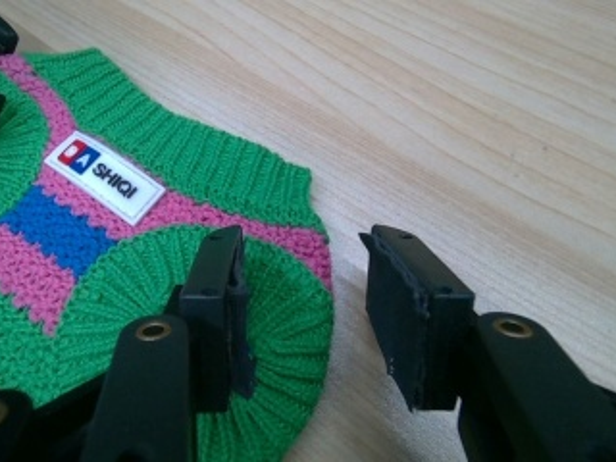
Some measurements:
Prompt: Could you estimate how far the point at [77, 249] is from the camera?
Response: Maybe 10.9 cm.

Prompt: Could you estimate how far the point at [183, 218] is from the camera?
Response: Maybe 10.6 cm.

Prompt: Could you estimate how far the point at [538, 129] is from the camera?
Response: Maybe 14.2 cm.

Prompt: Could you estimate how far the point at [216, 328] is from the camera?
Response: Maybe 6.7 cm.

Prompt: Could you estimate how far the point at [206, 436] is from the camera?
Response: Maybe 7.9 cm.

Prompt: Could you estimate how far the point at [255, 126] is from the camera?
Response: Maybe 14.0 cm.

